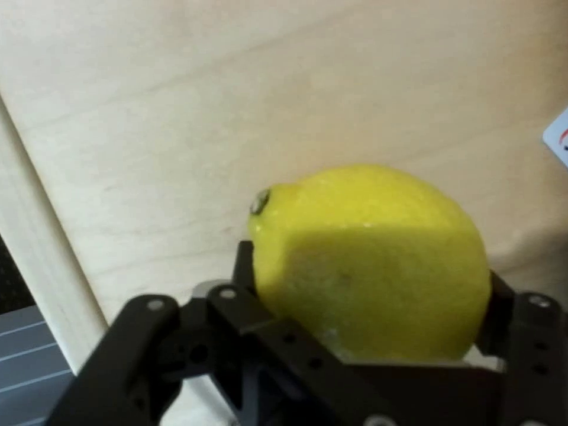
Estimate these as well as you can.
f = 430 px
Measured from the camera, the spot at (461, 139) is 6 in away.
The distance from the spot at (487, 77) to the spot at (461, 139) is 1 in.
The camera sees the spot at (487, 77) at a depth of 6 in.
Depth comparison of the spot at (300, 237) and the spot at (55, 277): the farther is the spot at (55, 277).
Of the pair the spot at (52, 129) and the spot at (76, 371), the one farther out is the spot at (76, 371).
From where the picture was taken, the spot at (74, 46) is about 5 in away.
